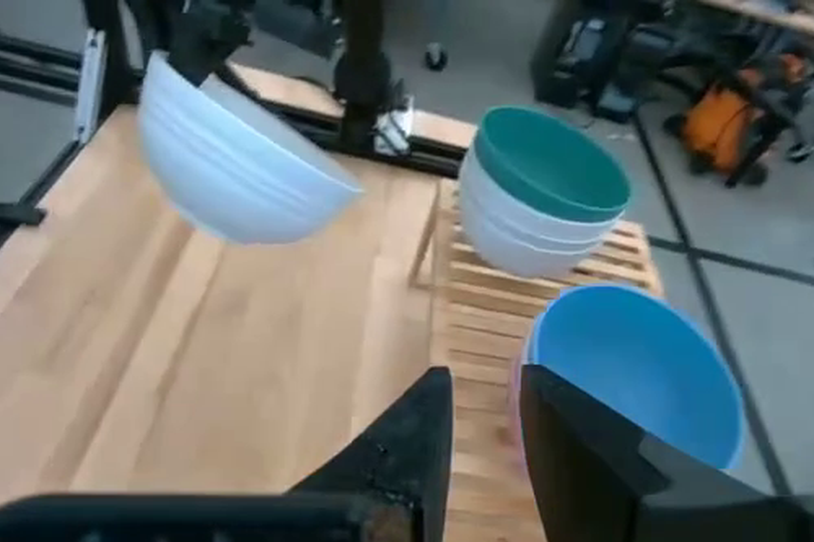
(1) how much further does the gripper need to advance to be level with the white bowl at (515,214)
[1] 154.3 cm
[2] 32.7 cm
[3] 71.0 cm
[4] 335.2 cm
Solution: 2
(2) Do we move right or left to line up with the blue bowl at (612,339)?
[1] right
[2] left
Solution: 1
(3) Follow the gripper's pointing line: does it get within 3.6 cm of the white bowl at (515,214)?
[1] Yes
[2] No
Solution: 2
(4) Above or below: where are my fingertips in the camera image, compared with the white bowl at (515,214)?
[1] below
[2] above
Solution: 1
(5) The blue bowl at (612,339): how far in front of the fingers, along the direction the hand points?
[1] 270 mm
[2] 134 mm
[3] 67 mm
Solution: 1
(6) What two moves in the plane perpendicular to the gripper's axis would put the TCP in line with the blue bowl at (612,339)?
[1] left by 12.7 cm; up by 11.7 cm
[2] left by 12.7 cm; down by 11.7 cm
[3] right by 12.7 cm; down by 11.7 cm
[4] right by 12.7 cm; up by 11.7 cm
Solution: 3
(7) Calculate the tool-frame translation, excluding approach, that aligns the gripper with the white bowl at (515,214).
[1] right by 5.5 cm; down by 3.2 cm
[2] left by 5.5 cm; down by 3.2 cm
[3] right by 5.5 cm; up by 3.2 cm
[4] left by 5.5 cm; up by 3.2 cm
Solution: 1
